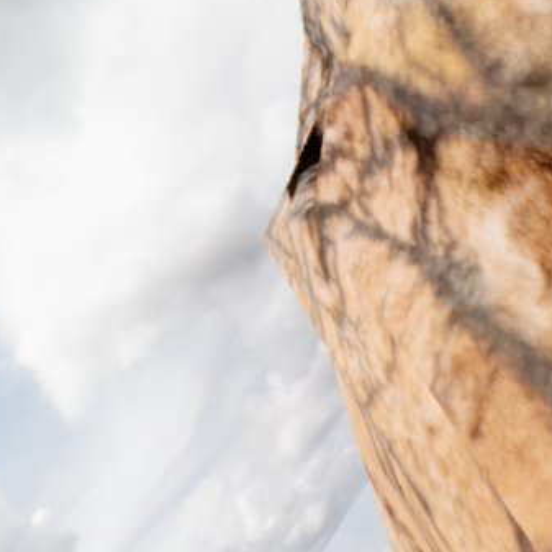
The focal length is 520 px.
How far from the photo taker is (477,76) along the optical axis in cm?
254

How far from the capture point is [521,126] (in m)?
2.44

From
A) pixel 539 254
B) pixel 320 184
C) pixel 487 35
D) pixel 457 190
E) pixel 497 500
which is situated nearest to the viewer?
pixel 487 35

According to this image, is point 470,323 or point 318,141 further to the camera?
point 318,141

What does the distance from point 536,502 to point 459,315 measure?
2.89 ft

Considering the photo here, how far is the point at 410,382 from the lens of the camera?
12.3ft

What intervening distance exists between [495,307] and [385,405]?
1698 millimetres

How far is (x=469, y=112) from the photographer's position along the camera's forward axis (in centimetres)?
266

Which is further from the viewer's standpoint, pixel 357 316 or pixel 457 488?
pixel 357 316

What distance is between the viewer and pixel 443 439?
3559mm

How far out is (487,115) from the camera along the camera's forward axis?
2.58 meters

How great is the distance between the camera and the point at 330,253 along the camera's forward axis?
14.7ft

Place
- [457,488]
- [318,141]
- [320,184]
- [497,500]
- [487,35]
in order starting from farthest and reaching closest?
[318,141] > [320,184] > [457,488] > [497,500] > [487,35]

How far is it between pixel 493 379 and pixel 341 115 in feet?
6.17

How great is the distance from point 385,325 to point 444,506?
1240 millimetres

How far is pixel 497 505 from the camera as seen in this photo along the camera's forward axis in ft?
10.4

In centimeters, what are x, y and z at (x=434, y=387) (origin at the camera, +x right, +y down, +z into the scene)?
(85, 56, 320)

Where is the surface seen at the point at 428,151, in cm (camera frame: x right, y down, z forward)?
(85, -72, 303)

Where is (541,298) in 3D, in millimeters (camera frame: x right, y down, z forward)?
(1199, 66, 2694)

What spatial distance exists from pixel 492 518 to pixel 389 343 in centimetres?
108

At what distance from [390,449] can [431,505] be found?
0.56m

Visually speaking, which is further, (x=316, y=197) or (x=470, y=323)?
(x=316, y=197)

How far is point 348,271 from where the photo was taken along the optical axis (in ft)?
13.8
